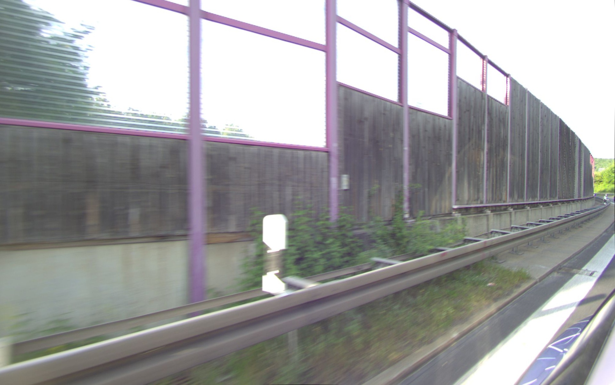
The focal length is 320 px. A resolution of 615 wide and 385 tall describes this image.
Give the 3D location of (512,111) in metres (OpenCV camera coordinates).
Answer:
(6.57, -2.34, 9.98)

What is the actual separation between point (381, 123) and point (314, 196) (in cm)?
195

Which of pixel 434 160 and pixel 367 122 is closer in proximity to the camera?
pixel 367 122

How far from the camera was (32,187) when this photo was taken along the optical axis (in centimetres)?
310

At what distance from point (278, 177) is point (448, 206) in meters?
4.60

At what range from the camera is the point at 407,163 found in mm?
6122

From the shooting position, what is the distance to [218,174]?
394 centimetres

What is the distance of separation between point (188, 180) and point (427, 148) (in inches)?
192

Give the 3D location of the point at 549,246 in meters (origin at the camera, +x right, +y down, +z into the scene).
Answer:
(6.27, 1.41, 8.10)

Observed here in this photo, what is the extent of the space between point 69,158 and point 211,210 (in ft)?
4.96

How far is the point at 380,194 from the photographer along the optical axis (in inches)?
219

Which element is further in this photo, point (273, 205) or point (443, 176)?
point (443, 176)

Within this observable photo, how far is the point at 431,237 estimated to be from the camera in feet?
20.9

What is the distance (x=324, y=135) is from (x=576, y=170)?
21.3m

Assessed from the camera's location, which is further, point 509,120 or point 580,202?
point 580,202

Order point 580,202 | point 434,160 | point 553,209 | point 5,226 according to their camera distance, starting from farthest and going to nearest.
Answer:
1. point 580,202
2. point 553,209
3. point 434,160
4. point 5,226

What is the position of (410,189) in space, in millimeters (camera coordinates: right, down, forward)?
(2075, 9, 6159)

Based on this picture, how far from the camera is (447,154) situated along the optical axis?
7100 mm

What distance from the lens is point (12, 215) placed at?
3021 millimetres

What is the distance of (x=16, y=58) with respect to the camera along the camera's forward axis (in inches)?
122

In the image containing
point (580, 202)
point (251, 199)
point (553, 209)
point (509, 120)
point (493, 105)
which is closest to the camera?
point (251, 199)

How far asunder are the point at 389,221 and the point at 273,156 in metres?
2.63

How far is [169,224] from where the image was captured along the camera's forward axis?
369 centimetres
